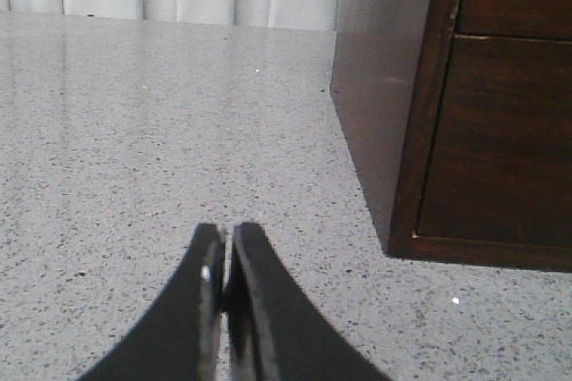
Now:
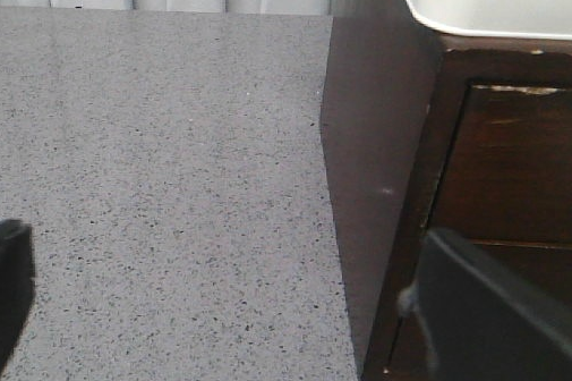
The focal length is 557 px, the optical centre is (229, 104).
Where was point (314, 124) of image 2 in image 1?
[324, 91]
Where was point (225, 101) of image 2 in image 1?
[234, 75]
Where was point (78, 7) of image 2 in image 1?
[90, 15]
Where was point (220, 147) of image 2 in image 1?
[229, 102]
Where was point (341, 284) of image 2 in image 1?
[360, 192]
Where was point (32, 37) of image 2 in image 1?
[43, 31]
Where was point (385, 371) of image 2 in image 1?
[414, 235]
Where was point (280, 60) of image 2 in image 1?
[288, 54]
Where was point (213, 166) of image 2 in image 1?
[222, 112]
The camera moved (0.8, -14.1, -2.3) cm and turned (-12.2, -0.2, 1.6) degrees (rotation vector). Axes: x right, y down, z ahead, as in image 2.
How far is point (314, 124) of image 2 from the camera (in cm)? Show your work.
Match in image 1: (324, 91)
Lens distortion: small
Corrected for the turn = (324, 91) rotated by (12.2, 0.2, -1.6) degrees = (327, -33)
Parallax in y = -33 − 124 = -157 px
Pixels from centre = -33 − 104 = -137 px
Depth = (focal length × move down − pixels from centre × move ahead) / parallax = (557 × (-14.1) − (-137) × (-2.3)) / (-157) = (-7853.7 − 315.1) / (-157) = -8168.8 / (-157) = 52.0 cm
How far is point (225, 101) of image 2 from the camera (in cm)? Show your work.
Match in image 1: (234, 75)
Lens distortion: small
Corrected for the turn = (234, 75) rotated by (12.2, 0.2, -1.6) degrees = (234, -47)
Parallax in y = -47 − 101 = -148 px
Pixels from centre = -47 − 104 = -151 px
Depth = (focal length × move down − pixels from centre × move ahead) / parallax = (557 × (-14.1) − (-151) × (-2.3)) / (-148) = (-7853.7 − 347.3) / (-148) = -8201 / (-148) = 55.4 cm
